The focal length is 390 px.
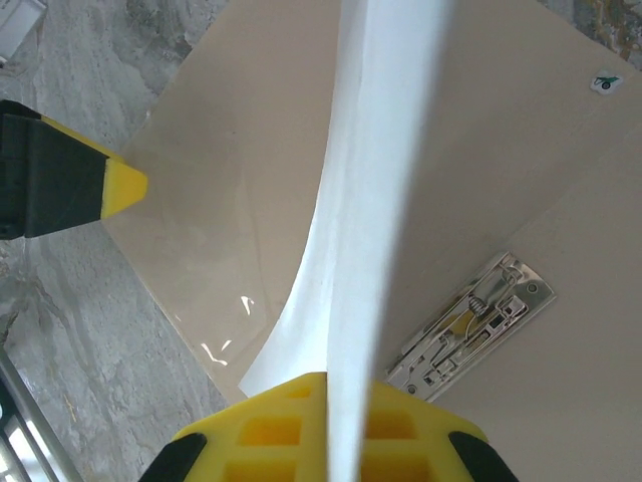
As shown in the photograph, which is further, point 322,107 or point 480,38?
point 322,107

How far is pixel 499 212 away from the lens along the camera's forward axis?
21.3 centimetres

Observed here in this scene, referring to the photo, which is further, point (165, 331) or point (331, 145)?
point (165, 331)

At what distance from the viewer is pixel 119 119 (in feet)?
1.06

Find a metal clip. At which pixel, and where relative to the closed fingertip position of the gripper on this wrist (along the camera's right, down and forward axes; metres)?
(471, 323), offset (0.082, 0.010, 0.123)

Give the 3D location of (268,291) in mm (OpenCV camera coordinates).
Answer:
(-37, 34, 266)

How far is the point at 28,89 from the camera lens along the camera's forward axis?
0.37 m

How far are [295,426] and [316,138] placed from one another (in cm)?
21.0

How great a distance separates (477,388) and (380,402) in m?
0.17

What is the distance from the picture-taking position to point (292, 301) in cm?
25.8

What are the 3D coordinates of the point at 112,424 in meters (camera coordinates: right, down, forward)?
(-0.172, 0.150, 0.317)

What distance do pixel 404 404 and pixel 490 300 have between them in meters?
0.16

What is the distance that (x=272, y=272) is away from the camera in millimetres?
265

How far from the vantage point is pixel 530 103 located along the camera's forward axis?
0.21 metres

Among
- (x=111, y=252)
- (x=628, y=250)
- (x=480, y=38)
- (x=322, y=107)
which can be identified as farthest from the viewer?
(x=111, y=252)

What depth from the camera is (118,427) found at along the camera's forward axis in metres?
0.32

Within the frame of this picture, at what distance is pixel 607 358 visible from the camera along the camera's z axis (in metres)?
0.19

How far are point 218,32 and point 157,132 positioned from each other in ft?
0.29
